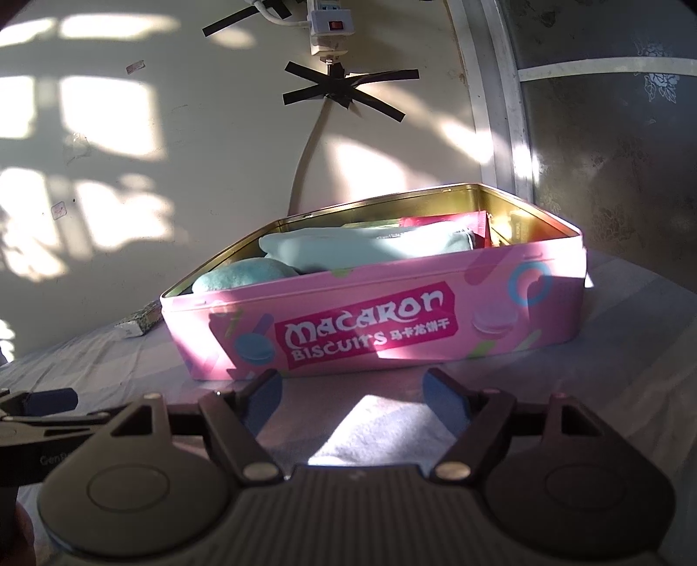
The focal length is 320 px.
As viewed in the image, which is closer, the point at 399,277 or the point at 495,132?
the point at 399,277

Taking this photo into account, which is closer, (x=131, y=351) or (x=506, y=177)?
(x=131, y=351)

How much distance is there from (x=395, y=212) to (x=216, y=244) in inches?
10.78

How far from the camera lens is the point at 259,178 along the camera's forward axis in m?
0.447

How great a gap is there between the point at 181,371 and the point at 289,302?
0.140 metres

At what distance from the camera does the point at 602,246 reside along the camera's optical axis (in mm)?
399

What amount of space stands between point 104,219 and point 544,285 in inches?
22.15

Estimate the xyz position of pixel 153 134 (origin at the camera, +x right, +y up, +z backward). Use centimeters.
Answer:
(-30.2, 24.4, -36.5)

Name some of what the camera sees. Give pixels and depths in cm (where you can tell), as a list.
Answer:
- red packet (475, 222)
- tin (370, 322): 18.6 cm

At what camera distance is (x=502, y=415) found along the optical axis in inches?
3.01

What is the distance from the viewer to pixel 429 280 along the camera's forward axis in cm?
17.1

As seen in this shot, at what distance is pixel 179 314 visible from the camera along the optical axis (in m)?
0.201

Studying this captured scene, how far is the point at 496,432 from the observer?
0.226 feet

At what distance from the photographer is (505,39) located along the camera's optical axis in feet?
1.248

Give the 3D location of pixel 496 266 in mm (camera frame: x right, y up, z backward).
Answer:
(75, 18, -164)

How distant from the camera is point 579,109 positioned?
33.7cm

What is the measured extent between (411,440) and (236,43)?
54.0 cm

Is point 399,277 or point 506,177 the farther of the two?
point 506,177
